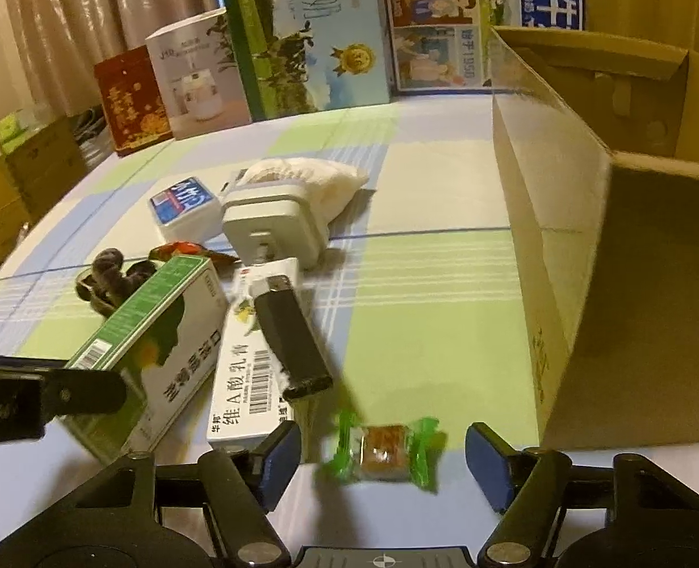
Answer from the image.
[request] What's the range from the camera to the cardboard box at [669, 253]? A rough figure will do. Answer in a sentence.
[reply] The cardboard box at [669, 253] is at a depth of 9 centimeters.
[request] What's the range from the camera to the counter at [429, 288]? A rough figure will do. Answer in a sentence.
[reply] The counter at [429, 288] is at a depth of 26 centimeters.
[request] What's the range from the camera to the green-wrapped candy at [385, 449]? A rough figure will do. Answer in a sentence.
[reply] The green-wrapped candy at [385, 449] is at a depth of 16 centimeters.
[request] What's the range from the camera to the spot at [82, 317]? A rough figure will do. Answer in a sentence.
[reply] The spot at [82, 317] is at a depth of 31 centimeters.
